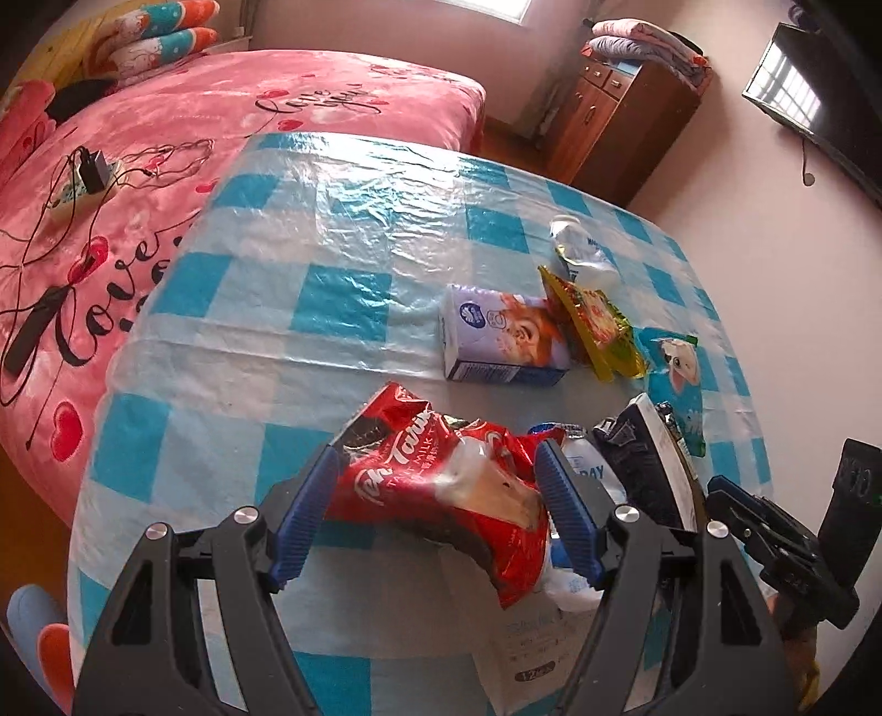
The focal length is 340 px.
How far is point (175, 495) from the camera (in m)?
0.117
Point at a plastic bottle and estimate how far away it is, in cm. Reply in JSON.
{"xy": [579, 248], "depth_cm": 27.0}
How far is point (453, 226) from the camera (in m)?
0.264
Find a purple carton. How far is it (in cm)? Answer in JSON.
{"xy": [502, 342], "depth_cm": 18.0}
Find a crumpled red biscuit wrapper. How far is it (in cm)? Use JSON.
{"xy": [430, 485], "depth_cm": 10.9}
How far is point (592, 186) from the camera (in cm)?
125.7
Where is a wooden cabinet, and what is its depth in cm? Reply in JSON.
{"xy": [623, 121], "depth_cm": 96.3}
